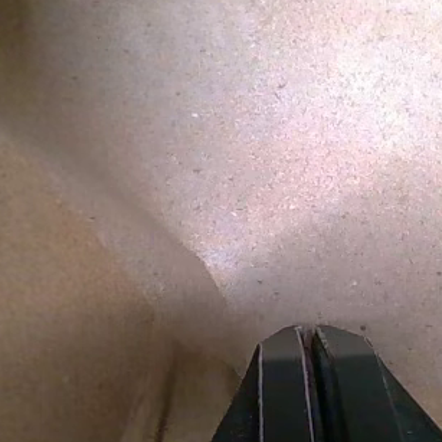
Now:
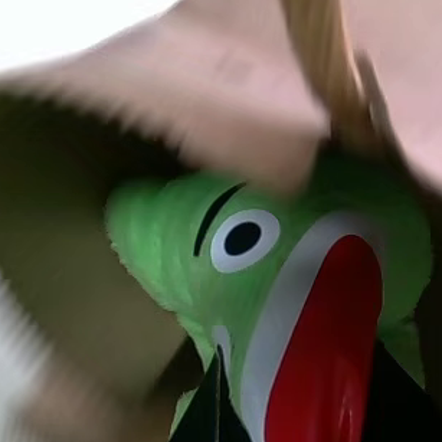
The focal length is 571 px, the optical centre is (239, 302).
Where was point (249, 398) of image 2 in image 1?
moved
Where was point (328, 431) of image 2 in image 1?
moved
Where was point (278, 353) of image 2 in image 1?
moved
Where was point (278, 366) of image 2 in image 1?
moved
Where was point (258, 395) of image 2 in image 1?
moved
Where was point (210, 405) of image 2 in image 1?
on the gripper
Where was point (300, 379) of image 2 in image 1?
moved
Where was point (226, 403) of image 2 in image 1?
on the gripper
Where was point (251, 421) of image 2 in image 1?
moved
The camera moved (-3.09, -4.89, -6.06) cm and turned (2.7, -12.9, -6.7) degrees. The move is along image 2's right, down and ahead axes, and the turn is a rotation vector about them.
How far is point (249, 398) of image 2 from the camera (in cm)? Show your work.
Match in image 1: it moved, so can't triangulate
Estimated depth ≈ 6.6 cm
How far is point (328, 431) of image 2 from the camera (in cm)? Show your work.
Match in image 1: it moved, so can't triangulate
Estimated depth ≈ 6.2 cm
